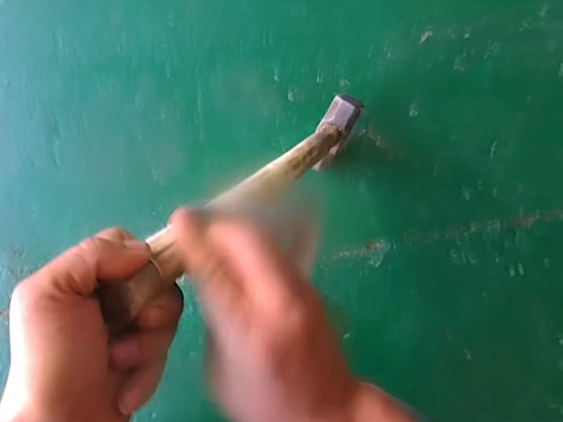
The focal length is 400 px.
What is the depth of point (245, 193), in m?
0.346
